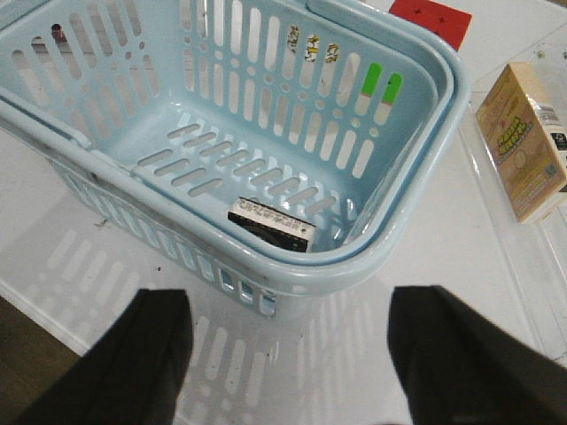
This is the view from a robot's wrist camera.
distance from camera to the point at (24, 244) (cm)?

40.7 cm

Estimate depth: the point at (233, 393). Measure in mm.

356 mm

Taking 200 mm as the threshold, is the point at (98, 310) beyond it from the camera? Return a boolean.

true

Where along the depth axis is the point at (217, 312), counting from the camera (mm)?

389 mm

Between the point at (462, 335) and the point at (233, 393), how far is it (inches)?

12.0 in

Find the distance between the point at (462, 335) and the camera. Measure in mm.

90 mm

